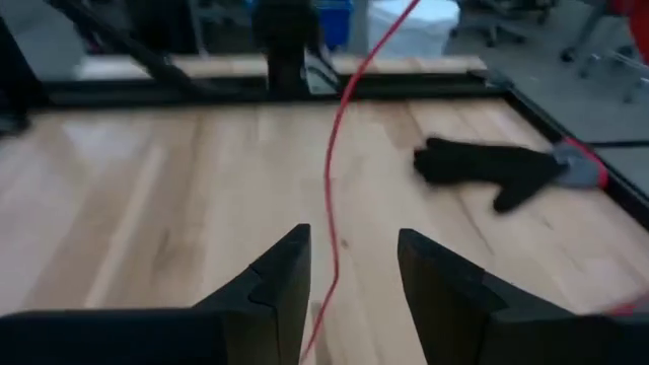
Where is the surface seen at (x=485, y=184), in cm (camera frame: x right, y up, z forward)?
(18.5, 0.0, 38.1)

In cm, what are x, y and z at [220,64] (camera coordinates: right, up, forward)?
(-17.7, 20.0, 54.7)

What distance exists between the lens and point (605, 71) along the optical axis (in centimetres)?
261.9

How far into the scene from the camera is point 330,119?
0.462 m

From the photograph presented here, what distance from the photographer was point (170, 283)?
0.874 feet

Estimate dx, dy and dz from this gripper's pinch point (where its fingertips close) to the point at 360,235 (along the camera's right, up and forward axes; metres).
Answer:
(0.022, -0.031, 0.205)

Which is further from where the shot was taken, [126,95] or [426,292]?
[126,95]

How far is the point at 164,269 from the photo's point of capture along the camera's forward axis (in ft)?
0.903

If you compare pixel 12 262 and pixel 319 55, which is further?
pixel 319 55

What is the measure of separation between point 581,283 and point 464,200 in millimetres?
125

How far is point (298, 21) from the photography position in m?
0.415

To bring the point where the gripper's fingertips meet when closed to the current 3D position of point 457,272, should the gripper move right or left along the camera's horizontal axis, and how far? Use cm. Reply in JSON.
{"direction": "right", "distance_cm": 1.9}

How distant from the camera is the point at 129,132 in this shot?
411mm

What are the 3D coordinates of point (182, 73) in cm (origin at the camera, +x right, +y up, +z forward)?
(-20.1, 15.4, 45.6)

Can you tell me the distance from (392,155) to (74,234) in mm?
342

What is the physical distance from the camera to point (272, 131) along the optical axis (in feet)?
1.411

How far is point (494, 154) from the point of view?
1.313ft

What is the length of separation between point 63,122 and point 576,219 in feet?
2.037

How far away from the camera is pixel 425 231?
32.4 centimetres

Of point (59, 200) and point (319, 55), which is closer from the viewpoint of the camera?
point (59, 200)

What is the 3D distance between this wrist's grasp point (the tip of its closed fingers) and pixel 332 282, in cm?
17.9

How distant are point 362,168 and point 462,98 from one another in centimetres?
26.0

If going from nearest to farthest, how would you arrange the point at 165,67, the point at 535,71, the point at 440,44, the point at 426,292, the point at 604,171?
the point at 426,292, the point at 604,171, the point at 165,67, the point at 440,44, the point at 535,71

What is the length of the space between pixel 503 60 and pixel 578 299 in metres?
2.907

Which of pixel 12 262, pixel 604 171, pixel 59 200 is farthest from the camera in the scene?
pixel 604 171

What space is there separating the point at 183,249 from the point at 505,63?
298.6 cm

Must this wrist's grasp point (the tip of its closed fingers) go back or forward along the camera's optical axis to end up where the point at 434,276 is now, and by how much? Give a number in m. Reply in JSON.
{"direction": "back", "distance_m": 0.031}
